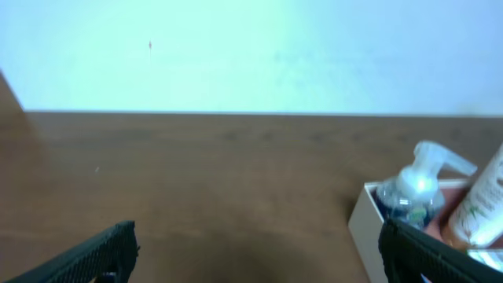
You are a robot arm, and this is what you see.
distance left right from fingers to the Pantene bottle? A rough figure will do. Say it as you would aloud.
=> two hundred eighty-two millimetres to the right
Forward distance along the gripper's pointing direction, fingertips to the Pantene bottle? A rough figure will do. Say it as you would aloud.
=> one hundred seventy-one millimetres
